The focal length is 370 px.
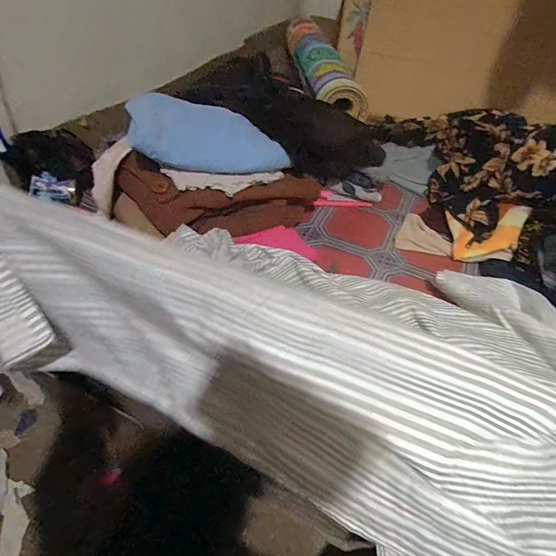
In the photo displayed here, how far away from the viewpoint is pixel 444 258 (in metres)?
0.778

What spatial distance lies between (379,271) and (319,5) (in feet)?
6.413

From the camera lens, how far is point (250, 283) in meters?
0.295

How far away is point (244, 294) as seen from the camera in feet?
0.942

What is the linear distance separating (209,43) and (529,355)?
1.820 meters

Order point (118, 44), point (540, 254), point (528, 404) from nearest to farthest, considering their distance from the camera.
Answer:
point (528, 404), point (540, 254), point (118, 44)

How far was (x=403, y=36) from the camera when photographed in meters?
1.353

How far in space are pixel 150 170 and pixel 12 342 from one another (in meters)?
0.395

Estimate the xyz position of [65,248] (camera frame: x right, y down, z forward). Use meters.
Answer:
(-0.193, -0.027, 0.337)

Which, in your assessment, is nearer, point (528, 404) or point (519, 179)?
point (528, 404)

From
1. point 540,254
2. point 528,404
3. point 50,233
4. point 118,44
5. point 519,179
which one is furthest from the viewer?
point 118,44

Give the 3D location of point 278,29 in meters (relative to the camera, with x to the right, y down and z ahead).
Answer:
(0.001, -1.028, 1.536)

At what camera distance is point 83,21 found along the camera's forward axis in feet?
3.204

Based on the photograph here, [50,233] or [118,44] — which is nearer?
[50,233]

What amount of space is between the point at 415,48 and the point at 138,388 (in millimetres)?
1529

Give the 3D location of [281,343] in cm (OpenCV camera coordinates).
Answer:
(0.2, 4.6, 26.2)

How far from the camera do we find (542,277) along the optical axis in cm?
71.0

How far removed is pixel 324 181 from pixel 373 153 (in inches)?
4.86

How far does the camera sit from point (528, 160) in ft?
2.657

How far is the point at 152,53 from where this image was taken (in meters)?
1.368

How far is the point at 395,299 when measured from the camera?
1.691 feet

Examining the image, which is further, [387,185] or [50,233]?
[387,185]

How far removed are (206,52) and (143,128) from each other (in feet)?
4.547
